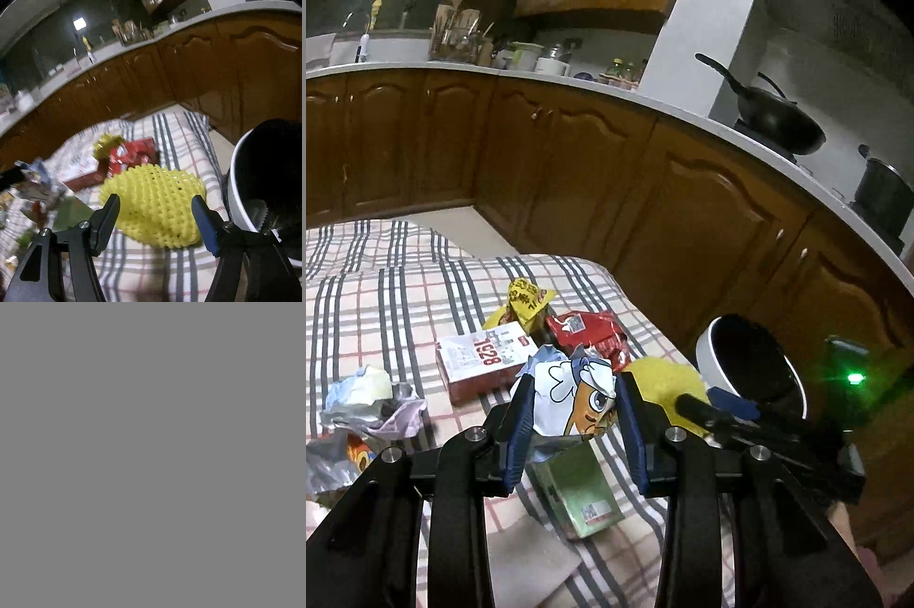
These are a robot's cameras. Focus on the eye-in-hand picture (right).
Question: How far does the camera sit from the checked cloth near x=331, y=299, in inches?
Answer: 7.6 in.

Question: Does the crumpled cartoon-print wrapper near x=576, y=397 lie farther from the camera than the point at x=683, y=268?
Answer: No.

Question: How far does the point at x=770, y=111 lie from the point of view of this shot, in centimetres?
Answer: 59.5 cm.

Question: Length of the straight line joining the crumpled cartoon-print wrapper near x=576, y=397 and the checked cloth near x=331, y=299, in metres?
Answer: 0.287 m.

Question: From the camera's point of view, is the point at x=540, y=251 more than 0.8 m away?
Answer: Yes.

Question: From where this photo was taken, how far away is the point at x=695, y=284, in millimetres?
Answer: 741 mm.

